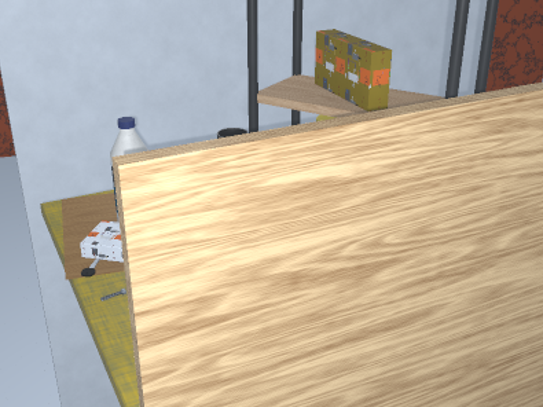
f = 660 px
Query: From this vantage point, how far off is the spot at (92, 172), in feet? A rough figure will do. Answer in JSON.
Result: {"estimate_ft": 5}
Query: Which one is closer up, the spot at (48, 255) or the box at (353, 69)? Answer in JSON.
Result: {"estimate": "box at (353, 69)"}
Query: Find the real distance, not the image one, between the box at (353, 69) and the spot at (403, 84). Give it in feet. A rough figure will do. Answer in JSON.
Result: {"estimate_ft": 3}
